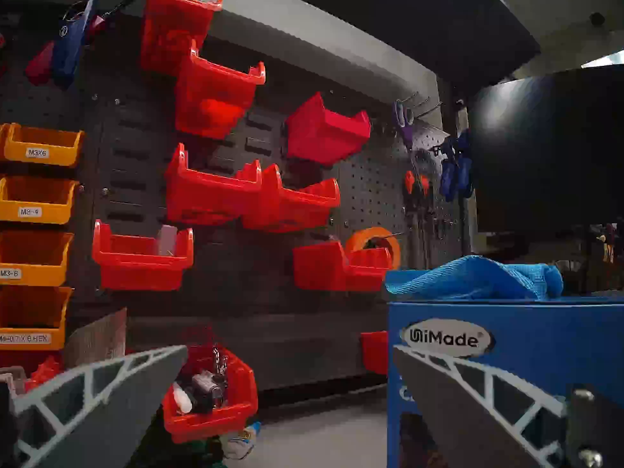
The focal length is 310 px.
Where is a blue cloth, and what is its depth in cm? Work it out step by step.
Position in the image: (469, 277)
Edge pixels: (386, 277), (561, 277)
Apparent size = 561 - 386 = 175 px
Real size: about 15.1 cm
Depth = focal length * real size / apparent size = 310 * 15.1 / 175 = 26.7 cm
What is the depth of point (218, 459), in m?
0.42
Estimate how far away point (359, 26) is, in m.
0.71
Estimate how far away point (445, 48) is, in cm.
75.1
